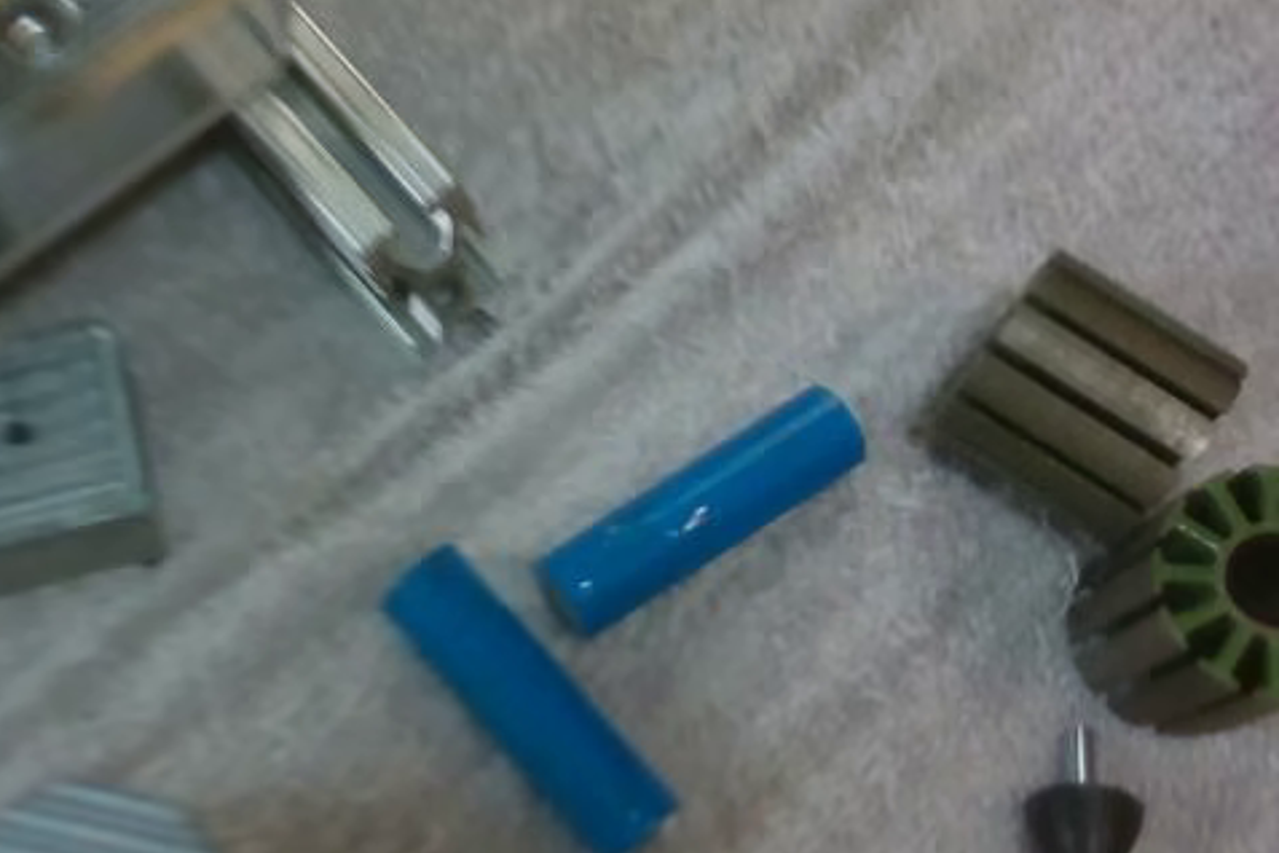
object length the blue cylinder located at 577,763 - 6.5 cm.
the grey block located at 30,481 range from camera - 29.0 cm.
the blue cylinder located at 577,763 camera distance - 29.2 cm.
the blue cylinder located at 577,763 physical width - 1.8 cm.
